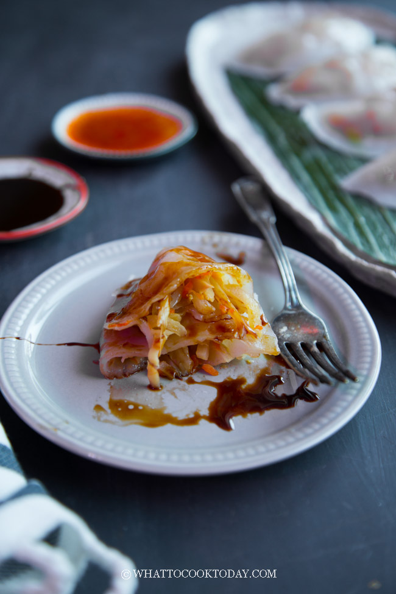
Prompt: What gripper opening do I need for the dumpling wrapper @ (183, 319)?
Response: Roughly 6.5 centimetres.

Prompt: Give me a length estimate for the small sauce dish @ (123, 126).
Response: Roughly 8.8 centimetres.

Prompt: What distance separates the small sauce dish @ (123, 126) from the metal fork @ (293, 316)?
Response: Roughly 21.0 centimetres.

Prompt: Quick question, how long is the translucent dumpling on platter @ (304, 44)?
Response: Roughly 9.9 centimetres.

